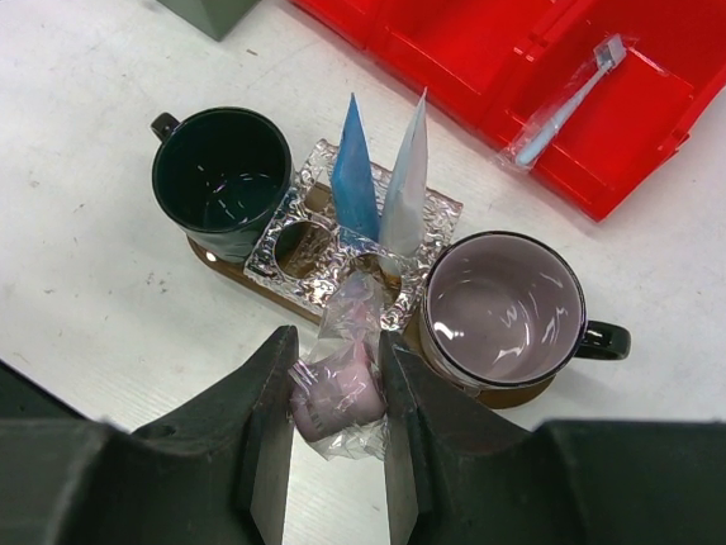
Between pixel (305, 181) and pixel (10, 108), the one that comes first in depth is pixel (305, 181).
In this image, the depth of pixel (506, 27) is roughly 456 millimeters.
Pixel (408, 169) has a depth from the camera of 224 millimeters.
